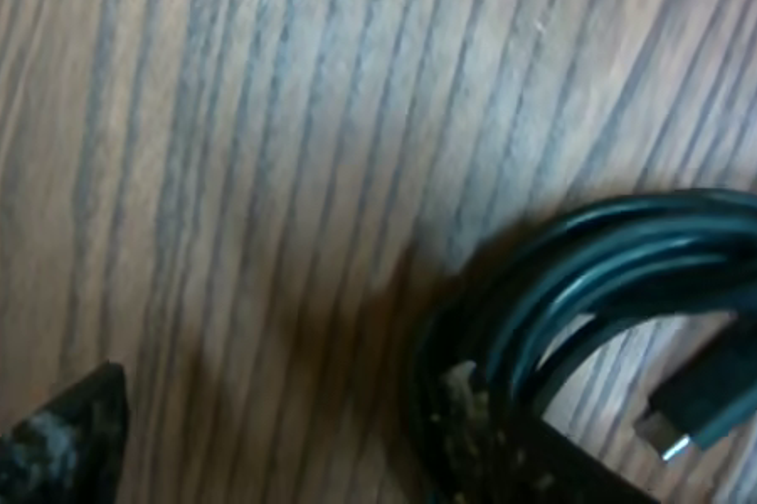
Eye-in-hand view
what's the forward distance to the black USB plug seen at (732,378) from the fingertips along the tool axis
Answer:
Roughly 1.2 centimeters
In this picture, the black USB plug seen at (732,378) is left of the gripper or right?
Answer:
Right
